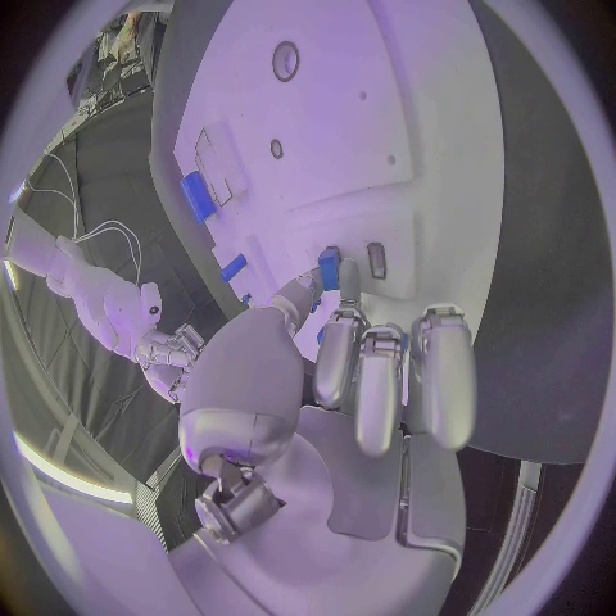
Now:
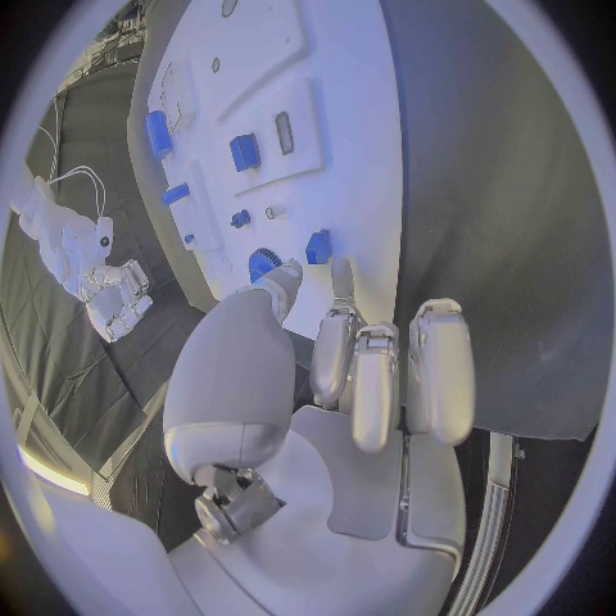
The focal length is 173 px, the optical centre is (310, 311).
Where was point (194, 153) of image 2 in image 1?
[248, 226]
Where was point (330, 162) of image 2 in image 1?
[419, 292]
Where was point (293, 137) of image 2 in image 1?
[387, 267]
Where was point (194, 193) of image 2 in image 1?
[252, 264]
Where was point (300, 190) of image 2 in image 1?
[385, 302]
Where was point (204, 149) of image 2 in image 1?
[263, 227]
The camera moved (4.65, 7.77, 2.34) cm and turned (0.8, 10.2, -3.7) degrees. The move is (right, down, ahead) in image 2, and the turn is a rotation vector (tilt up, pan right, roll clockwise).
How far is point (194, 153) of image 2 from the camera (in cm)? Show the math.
Match in image 1: (248, 226)
Lens distortion: too large to triangulate
Estimated depth ≈ 16.3 cm
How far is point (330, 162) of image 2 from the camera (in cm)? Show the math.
Match in image 1: (419, 292)
Lens distortion: too large to triangulate
Estimated depth ≈ 10.3 cm
